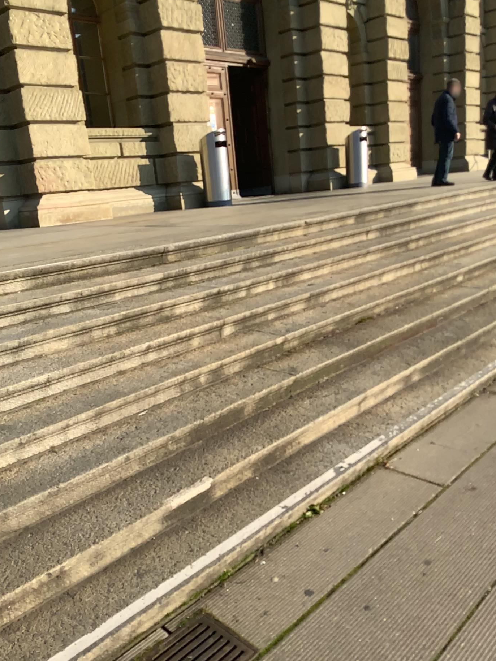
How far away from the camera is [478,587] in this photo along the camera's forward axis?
2.16 m

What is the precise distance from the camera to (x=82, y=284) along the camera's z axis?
3960 millimetres

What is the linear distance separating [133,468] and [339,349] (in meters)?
1.79

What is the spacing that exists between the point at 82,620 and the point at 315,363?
2.15 meters

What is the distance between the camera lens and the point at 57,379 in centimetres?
306

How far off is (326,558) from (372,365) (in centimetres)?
171

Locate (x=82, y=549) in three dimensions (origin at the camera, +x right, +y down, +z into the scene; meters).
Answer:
(-0.63, 0.84, 2.19)

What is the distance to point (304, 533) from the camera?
257cm

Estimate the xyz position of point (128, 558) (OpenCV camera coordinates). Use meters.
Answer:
(-0.48, 0.91, 2.31)

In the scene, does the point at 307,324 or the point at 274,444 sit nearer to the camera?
the point at 274,444

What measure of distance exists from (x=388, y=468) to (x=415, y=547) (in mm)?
662

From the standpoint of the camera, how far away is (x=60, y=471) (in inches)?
101

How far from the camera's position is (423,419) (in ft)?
11.1

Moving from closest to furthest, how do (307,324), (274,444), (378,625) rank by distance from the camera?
(378,625)
(274,444)
(307,324)

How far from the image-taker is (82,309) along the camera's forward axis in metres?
3.67

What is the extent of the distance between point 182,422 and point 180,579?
3.08 ft

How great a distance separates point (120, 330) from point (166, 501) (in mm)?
1383

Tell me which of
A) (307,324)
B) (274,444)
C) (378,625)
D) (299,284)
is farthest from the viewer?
(299,284)

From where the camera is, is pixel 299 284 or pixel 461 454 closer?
pixel 461 454

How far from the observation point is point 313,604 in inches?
84.9

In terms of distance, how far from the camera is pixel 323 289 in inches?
187

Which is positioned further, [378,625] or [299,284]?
[299,284]

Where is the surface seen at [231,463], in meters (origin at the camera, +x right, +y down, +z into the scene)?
(-0.08, 0.65, 2.80)
